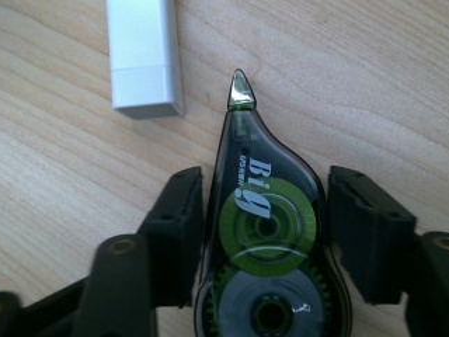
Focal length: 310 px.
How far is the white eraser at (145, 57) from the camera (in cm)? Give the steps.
Actual size ≈ 2.0 cm
Edge pixels: (111, 60), (176, 55)
Size in the image = √((176 − 111)² + (60 − 55)²) = 65 px
Distance = focal length × actual size / size in the image = 310 × 2.0 / 65 = 9.5 cm
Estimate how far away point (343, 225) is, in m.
0.081
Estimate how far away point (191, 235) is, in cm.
7.6
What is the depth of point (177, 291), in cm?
7.2
